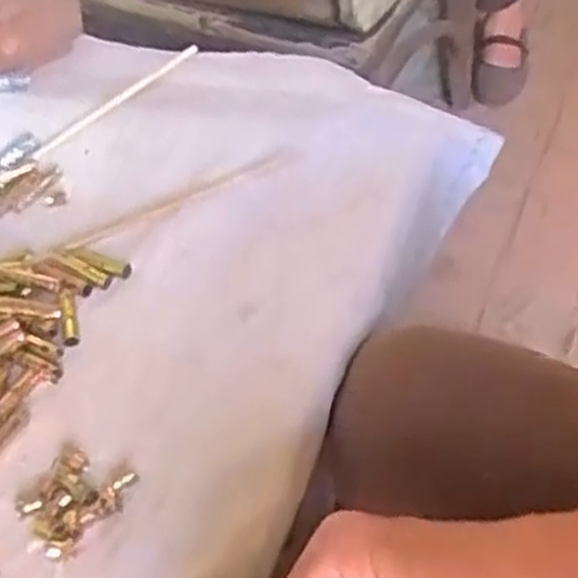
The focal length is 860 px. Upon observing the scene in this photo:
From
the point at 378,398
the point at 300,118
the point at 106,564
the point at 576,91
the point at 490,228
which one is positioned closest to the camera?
the point at 106,564

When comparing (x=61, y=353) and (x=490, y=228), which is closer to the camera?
(x=61, y=353)

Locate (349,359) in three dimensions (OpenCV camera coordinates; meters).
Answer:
(0.031, 0.036, 0.448)

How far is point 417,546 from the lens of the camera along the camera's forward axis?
0.888ft

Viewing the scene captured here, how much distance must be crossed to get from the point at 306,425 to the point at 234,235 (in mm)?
130

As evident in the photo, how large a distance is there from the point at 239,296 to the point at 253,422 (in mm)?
81

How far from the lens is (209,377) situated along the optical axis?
0.451 metres

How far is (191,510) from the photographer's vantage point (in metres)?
0.395

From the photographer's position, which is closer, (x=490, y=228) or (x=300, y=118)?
(x=300, y=118)

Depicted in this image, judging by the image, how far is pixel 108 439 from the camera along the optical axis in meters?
0.433

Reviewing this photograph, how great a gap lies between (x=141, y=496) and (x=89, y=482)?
26 millimetres

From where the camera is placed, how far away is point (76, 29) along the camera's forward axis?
2.390ft

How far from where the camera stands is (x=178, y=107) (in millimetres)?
598

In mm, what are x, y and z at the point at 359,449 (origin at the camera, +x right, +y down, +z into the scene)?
(35, 78, 429)

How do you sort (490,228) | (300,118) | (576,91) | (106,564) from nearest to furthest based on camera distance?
(106,564)
(300,118)
(490,228)
(576,91)

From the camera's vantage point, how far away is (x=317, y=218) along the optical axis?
19.84 inches

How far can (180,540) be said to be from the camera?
0.384m

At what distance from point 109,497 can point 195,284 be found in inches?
5.21

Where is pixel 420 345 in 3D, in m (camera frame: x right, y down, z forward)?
(0.065, 0.028, 0.429)

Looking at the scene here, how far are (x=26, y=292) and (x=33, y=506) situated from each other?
0.453 feet

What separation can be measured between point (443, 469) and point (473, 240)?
91.4cm

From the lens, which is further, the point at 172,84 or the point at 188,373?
the point at 172,84

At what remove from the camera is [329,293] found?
0.468 metres
